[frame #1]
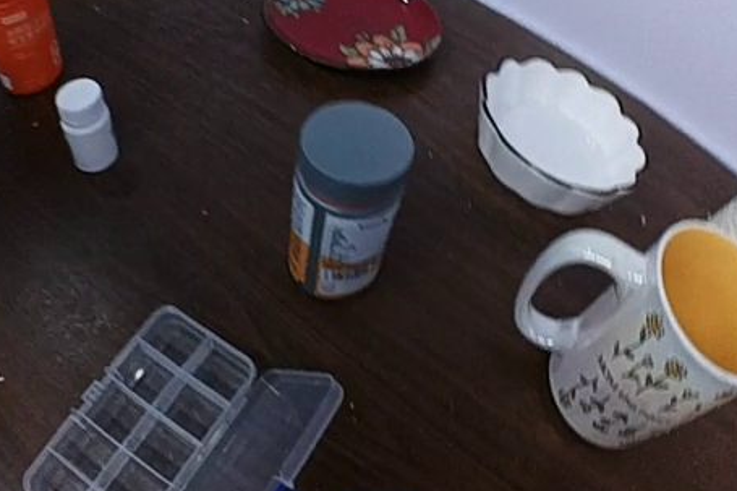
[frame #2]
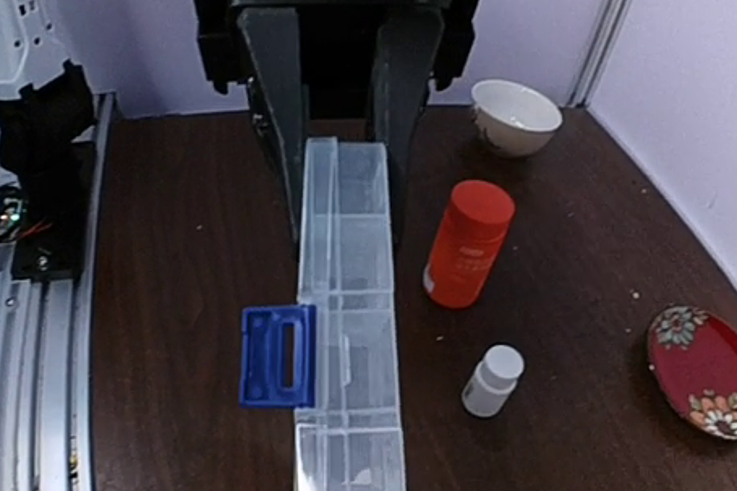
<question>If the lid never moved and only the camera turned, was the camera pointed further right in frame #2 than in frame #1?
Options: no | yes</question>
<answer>no</answer>
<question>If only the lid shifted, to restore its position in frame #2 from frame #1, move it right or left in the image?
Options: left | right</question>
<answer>right</answer>
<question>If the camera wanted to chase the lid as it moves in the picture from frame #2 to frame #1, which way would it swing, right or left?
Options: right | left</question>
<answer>left</answer>
